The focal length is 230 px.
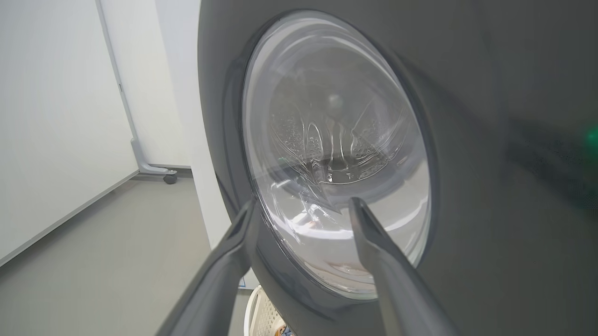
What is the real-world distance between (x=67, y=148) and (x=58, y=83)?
0.777ft

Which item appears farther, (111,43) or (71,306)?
(111,43)

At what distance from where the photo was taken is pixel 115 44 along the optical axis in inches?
38.13

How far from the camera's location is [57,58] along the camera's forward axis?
77.6 cm

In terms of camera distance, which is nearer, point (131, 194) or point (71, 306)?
point (71, 306)

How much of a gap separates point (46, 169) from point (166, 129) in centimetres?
48.3

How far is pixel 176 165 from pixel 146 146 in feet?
0.575

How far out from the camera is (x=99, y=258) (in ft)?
2.484

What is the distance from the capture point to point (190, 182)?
4.088ft

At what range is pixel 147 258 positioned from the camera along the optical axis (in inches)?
30.18

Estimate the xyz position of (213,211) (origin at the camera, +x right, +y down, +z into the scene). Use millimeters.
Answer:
(-193, 72, 521)

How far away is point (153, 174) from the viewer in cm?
125.2

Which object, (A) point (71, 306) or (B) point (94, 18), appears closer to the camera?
(A) point (71, 306)

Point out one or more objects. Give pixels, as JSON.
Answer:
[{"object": "outer glass", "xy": [337, 116]}]

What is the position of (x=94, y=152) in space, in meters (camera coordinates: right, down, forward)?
(-0.880, -0.119, 0.964)

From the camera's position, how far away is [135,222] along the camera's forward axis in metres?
0.935

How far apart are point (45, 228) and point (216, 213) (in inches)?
31.02

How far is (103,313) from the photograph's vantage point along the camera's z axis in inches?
23.17
